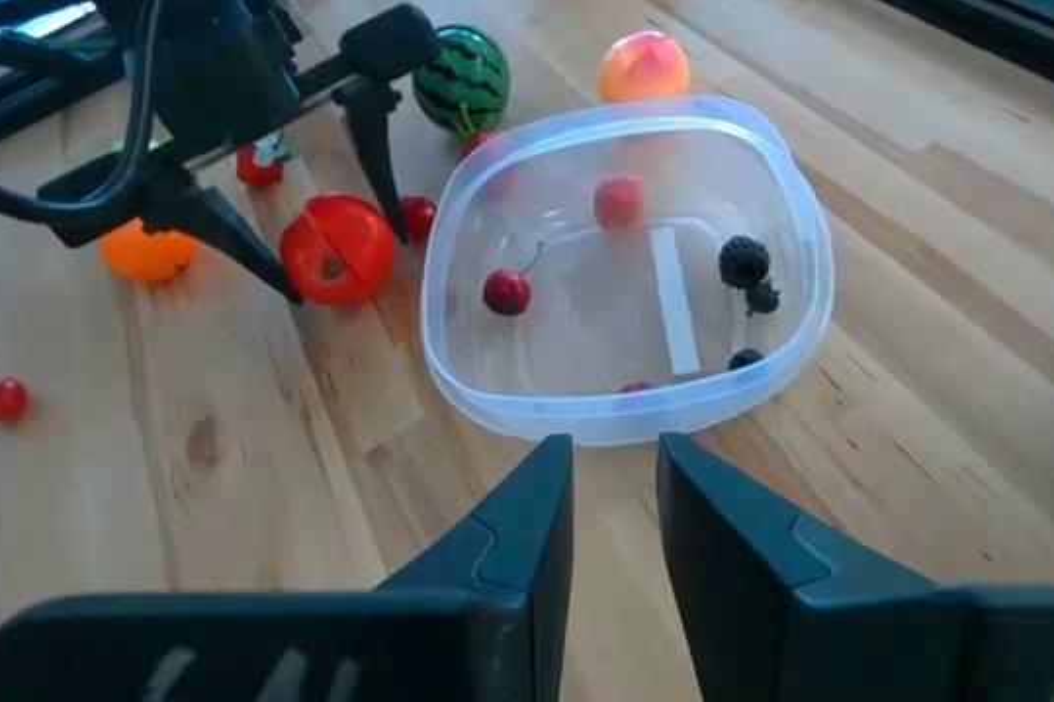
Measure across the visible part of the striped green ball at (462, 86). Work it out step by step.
Actual span: about 6.1 cm
Edge pixels: (440, 127), (489, 37)
Apparent span = sqrt((489 - 440)^2 + (127 - 37)^2) = 102 px
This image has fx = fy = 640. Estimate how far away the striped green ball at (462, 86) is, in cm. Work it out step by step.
Distance from the camera = focal length * actual span / apparent span = 640 * 6.1 / 102 = 38.3 cm
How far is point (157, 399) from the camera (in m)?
0.350
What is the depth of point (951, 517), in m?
0.235
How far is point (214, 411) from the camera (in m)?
0.337
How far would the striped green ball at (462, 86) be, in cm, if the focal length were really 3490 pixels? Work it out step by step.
Distance from the camera = focal length * actual span / apparent span = 3490 * 6.1 / 102 = 208.7 cm
